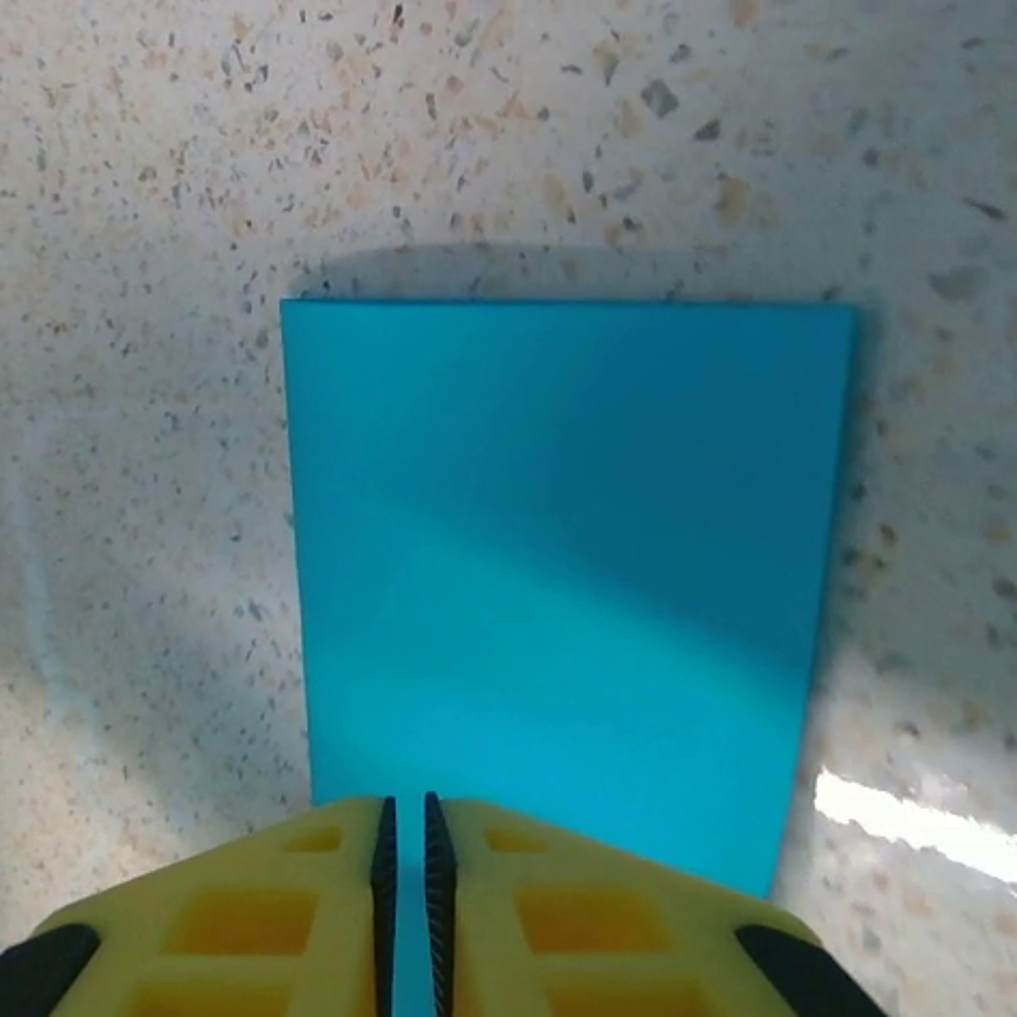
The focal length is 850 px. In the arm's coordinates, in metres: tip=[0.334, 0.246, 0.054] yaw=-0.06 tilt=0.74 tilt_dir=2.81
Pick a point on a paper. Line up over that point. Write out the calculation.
Paper: at (568, 583)
Going straight down, the gripper lands at: (599, 700)
Error right in the picture: about -0.006 m
Error up in the picture: about 0.017 m
Picture right, in the arm's axes = (cos(yaw), sin(yaw)) = (cos(-0.06), sin(-0.06)) = (0.998, -0.060)
Picture up, in the arm's axes = (-sin(yaw), cos(yaw)) = (0.060, 0.998)
Move = error right * picture right + error up * picture up = -0.006 * (0.998, -0.060) + 0.017 * (0.060, 0.998) = (-0.005, 0.017) m
Goal = tip + move = (0.334, 0.246) + (-0.005, 0.017) = (0.329, 0.263) m
Distance to move = sqrt((-0.005)^2 + 0.017^2) = 0.018 m
Lined up before moving (within 0.02 m)? 0.018 < 0.02, so yes
